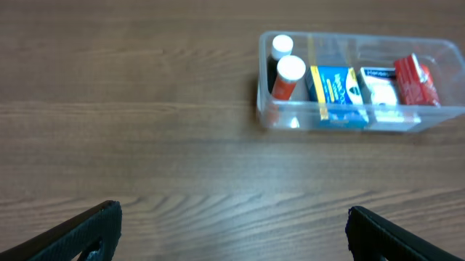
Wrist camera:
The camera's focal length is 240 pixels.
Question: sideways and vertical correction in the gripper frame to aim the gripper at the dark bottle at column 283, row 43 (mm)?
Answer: Right 72 mm; up 36 mm

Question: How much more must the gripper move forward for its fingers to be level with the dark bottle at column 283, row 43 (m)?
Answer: Approx. 0.284 m

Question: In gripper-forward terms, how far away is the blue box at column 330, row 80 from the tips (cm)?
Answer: Approx. 33.7 cm

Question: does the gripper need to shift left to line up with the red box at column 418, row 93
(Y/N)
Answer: N

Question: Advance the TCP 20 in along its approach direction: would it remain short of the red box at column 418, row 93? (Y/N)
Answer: N

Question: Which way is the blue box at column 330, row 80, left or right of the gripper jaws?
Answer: Right

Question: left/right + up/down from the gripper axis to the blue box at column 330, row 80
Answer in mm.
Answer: Right 169 mm; down 30 mm

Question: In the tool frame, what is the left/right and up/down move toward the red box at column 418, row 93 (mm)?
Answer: Right 288 mm; down 35 mm

